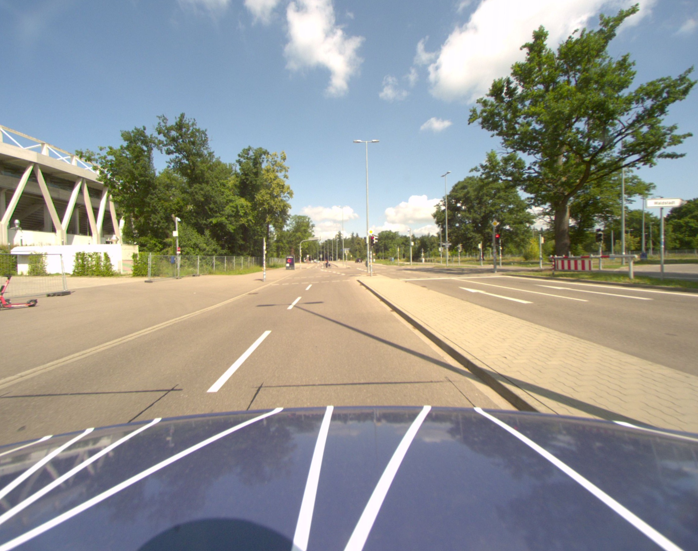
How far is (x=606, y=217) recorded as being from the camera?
3813 centimetres

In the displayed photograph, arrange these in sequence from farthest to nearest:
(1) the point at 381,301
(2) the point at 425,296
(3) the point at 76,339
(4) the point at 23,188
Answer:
1. (4) the point at 23,188
2. (2) the point at 425,296
3. (1) the point at 381,301
4. (3) the point at 76,339

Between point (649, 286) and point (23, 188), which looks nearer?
point (649, 286)

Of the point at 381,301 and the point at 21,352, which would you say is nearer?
the point at 21,352

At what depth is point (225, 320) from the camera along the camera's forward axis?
8463mm

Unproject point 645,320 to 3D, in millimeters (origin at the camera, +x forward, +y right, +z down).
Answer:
(7033, 6666, 1008)

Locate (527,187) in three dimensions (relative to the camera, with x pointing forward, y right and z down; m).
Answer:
(22.25, 13.25, -6.65)

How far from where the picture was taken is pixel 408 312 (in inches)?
323

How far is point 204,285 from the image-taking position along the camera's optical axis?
1922cm

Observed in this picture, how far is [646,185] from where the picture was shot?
3539 cm

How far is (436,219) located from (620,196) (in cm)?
3799

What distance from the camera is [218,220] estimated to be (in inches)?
1322

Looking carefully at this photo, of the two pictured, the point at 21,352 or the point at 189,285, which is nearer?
the point at 21,352

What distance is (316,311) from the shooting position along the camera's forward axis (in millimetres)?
9477

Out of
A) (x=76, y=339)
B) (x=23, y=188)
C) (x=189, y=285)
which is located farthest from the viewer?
(x=23, y=188)

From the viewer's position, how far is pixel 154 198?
120 ft

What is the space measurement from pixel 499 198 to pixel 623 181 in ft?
116

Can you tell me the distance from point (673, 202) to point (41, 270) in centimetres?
4463

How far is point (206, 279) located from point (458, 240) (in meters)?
55.5

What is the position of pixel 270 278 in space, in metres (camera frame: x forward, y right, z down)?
(26.73, -7.54, 0.23)

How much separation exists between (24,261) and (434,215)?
75203 millimetres

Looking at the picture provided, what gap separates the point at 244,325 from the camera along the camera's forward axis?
7615mm

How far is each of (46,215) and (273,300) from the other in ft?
276
